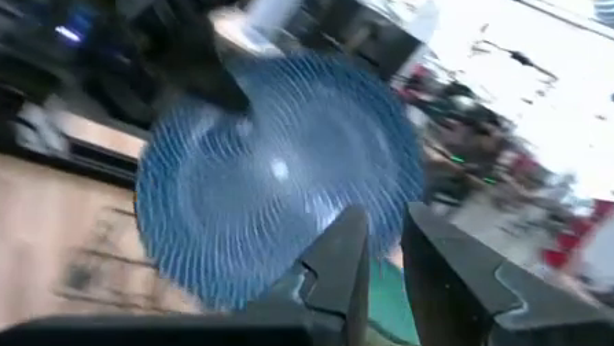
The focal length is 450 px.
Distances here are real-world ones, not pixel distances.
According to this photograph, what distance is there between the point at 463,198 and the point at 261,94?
11.936 ft

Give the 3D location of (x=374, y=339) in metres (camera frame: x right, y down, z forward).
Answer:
(0.117, 0.287, 0.777)

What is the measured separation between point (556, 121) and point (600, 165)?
651mm

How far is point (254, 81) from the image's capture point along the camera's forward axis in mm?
386

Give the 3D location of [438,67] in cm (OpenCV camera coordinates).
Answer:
(129.9, -103.3, 427.5)

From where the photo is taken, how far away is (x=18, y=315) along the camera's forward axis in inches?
18.07

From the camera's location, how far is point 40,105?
24.56 inches

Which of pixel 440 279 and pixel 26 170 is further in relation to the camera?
pixel 26 170

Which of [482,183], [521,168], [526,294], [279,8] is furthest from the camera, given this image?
[521,168]

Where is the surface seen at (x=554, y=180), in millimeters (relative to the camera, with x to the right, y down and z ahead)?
(2514, 78, 4385)

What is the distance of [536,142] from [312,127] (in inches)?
178.44

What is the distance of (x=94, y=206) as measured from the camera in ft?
2.150

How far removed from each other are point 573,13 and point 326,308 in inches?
182.13

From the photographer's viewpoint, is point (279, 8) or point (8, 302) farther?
point (279, 8)

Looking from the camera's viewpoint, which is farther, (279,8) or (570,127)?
(570,127)

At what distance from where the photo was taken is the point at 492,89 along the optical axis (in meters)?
4.243

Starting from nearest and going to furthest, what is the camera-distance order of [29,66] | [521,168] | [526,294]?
[526,294] → [29,66] → [521,168]

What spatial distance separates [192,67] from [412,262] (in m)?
0.312

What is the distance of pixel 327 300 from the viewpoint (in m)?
0.062

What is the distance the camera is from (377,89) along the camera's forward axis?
394 millimetres

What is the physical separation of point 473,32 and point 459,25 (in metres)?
0.147

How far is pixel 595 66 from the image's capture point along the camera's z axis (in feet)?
13.166

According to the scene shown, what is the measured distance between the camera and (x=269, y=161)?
1.276 feet
